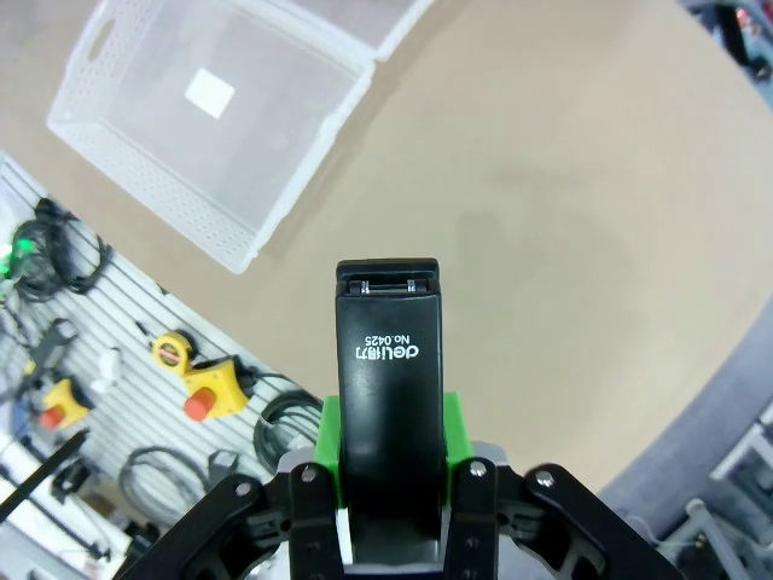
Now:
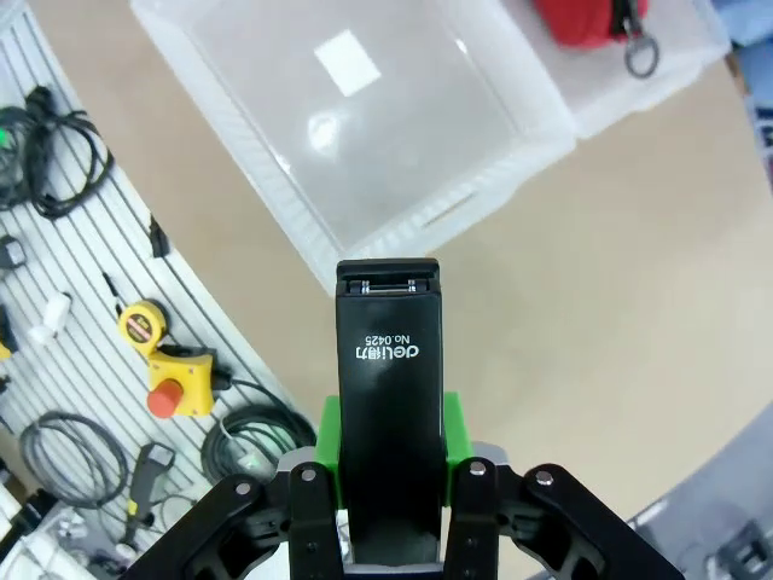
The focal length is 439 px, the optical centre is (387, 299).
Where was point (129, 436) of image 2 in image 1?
[197, 450]
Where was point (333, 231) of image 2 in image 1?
[248, 223]
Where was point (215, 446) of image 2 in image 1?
[262, 437]
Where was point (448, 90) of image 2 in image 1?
[288, 73]
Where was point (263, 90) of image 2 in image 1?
[163, 140]
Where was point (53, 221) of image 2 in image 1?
[87, 295]
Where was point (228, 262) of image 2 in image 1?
[189, 276]
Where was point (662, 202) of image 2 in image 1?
[541, 73]
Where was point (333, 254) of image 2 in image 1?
[247, 240]
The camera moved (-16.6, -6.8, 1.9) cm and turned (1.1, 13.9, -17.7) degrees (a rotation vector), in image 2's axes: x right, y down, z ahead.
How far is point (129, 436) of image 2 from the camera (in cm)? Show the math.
Match in image 1: (197, 450)
Lens distortion: too large to triangulate
Estimated depth ≈ 57.1 cm
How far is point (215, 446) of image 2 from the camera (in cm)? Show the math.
Match in image 1: (262, 437)
Lens distortion: too large to triangulate
Estimated depth ≈ 54.8 cm
